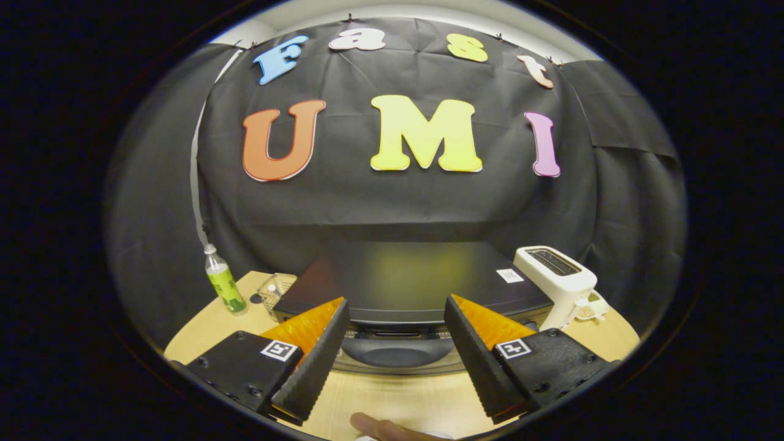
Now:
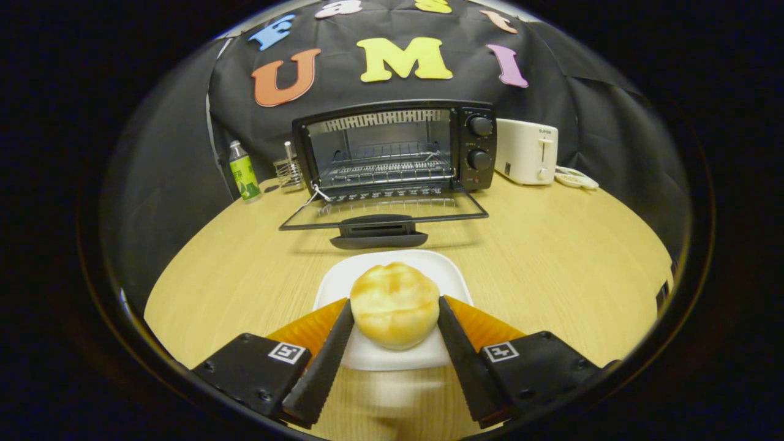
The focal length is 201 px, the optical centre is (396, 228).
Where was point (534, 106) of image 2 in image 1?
[558, 198]
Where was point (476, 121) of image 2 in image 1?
hidden
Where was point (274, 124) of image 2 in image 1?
[262, 208]
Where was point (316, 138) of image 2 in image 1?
hidden
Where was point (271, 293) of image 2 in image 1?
out of view
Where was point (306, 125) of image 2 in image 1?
hidden
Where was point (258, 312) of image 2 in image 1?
out of view
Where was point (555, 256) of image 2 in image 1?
out of view
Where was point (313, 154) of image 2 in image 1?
hidden
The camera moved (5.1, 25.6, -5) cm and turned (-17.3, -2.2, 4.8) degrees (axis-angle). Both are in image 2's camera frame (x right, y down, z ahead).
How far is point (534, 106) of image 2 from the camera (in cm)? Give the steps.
In image 1: (558, 198)
Lens distortion: too large to triangulate
Depth by eye ≈ 54.6 cm
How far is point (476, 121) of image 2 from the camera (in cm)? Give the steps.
In image 1: hidden, so can't triangulate
Depth by eye ≈ 23.8 cm
